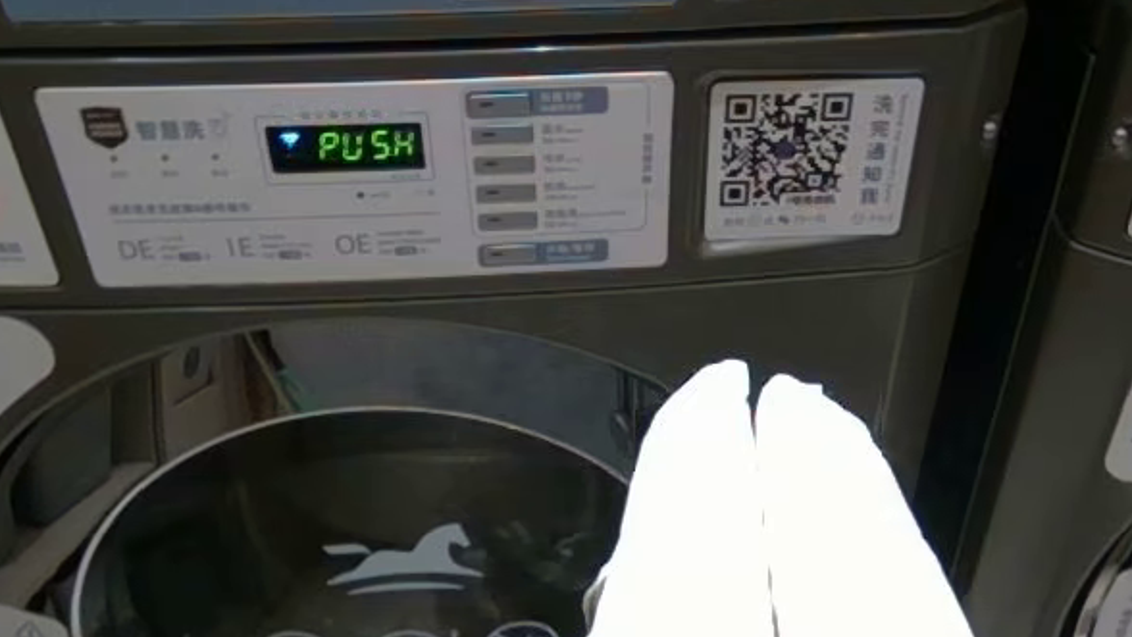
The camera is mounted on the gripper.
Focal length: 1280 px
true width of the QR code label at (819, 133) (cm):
10
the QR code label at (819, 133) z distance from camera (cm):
60
